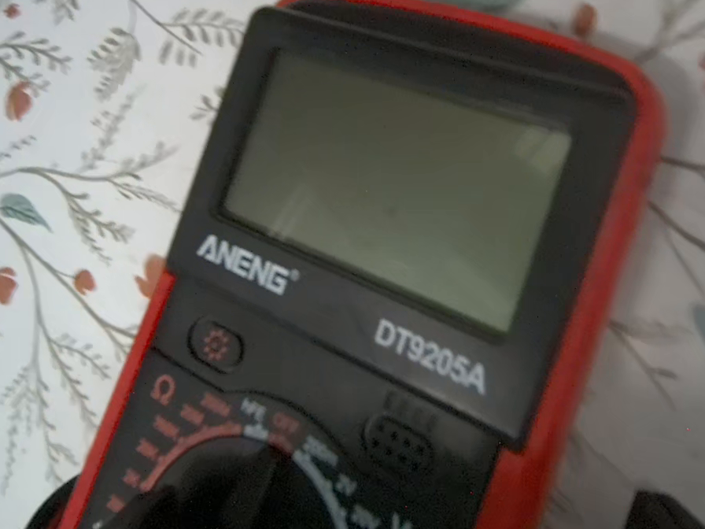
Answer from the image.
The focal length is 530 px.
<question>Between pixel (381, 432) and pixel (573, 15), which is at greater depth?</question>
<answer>pixel (573, 15)</answer>
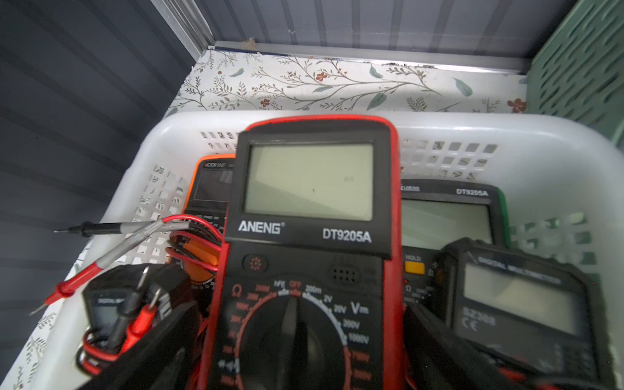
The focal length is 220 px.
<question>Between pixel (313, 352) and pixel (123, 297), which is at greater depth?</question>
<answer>pixel (123, 297)</answer>
